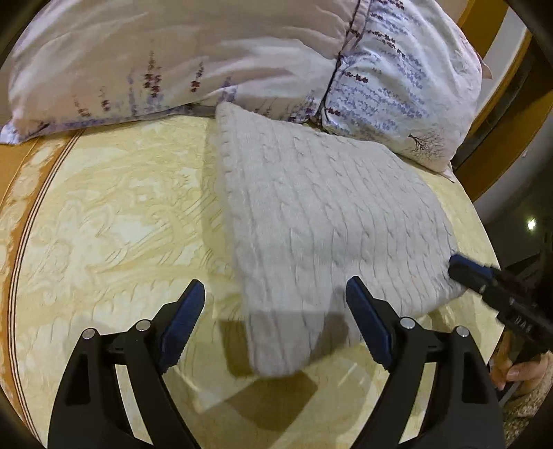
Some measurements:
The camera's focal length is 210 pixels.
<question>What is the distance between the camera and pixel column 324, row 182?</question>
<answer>about 14.8 centimetres</answer>
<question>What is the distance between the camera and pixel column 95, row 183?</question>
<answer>about 14.5 centimetres</answer>
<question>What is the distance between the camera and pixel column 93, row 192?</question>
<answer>about 14.0 centimetres</answer>
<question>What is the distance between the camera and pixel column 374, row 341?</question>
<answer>about 7.0 centimetres</answer>
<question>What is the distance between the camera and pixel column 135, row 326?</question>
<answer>about 6.5 centimetres</answer>
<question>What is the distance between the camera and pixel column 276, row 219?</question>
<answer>about 11.7 centimetres</answer>
